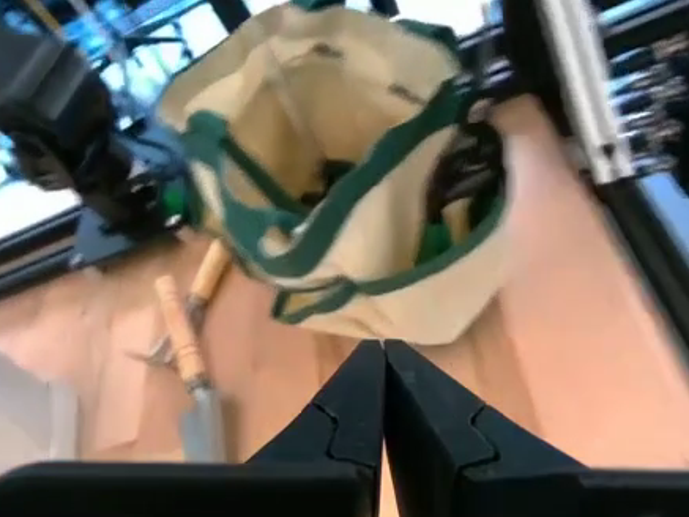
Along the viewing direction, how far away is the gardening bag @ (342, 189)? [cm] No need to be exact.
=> About 20 cm from the camera.
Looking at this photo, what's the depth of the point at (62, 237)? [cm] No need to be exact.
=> Close to 52 cm.
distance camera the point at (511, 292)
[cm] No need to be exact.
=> Estimated at 31 cm.
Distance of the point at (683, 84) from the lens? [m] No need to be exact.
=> Roughly 0.40 m from the viewpoint.
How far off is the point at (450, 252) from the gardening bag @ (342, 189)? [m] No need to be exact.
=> approx 0.05 m
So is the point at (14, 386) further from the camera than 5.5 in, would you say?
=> yes
